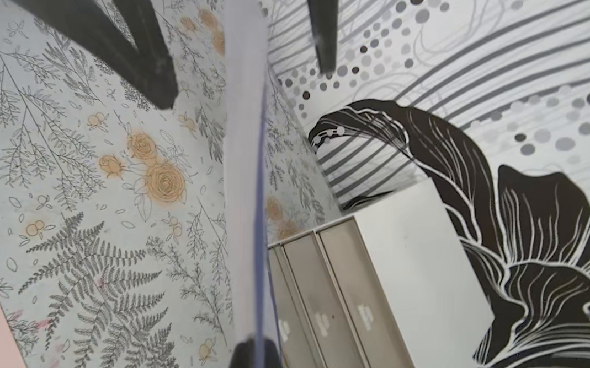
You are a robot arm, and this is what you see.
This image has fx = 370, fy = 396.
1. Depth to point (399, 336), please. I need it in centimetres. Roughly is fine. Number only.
32
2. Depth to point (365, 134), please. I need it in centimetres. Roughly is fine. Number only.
53
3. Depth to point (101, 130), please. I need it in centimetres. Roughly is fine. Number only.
34
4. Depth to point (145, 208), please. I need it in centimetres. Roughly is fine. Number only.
35
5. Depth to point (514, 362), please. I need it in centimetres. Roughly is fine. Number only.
52
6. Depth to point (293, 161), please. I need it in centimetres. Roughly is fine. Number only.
51
